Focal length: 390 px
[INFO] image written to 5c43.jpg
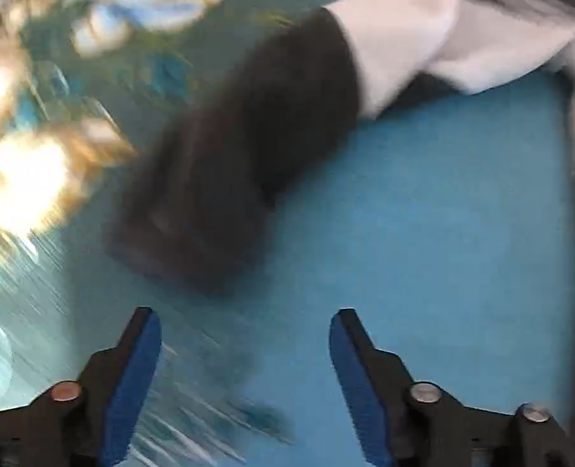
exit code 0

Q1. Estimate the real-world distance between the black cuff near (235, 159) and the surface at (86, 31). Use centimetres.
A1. ~26.4cm

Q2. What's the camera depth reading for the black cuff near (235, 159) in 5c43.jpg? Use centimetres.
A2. ~15.8cm

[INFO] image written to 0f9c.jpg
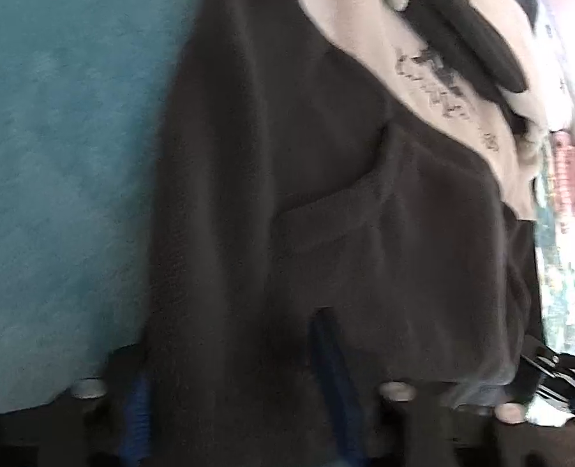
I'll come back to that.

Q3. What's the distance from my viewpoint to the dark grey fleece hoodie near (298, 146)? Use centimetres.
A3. ~14.0cm

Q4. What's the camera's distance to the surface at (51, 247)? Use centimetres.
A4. ~8.7cm

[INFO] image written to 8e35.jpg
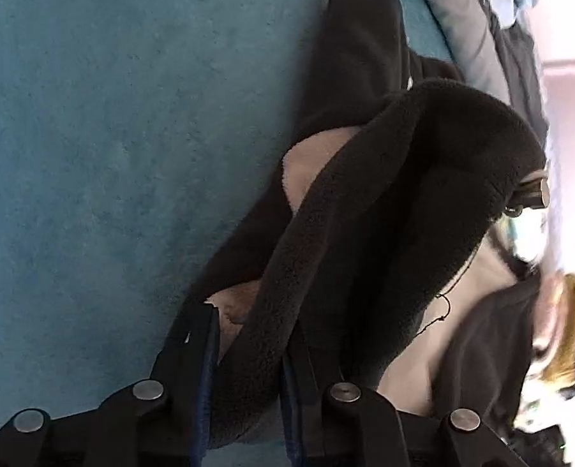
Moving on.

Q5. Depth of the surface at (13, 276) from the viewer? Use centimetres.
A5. ~9.8cm

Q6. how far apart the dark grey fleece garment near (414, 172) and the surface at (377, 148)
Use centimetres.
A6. ~2.3cm

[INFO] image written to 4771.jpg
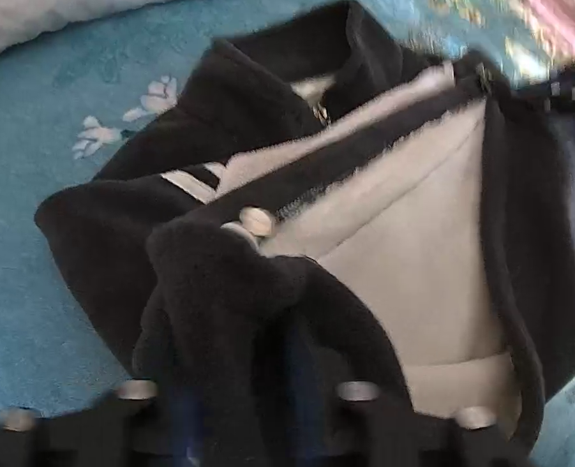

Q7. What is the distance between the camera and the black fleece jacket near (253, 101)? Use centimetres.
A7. ~21.5cm

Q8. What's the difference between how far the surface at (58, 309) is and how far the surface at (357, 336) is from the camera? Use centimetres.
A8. ~6.8cm

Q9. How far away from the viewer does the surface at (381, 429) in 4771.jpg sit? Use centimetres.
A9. ~7.2cm

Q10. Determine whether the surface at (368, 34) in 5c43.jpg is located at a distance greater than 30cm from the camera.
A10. no

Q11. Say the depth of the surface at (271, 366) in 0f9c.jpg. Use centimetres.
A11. ~12.1cm

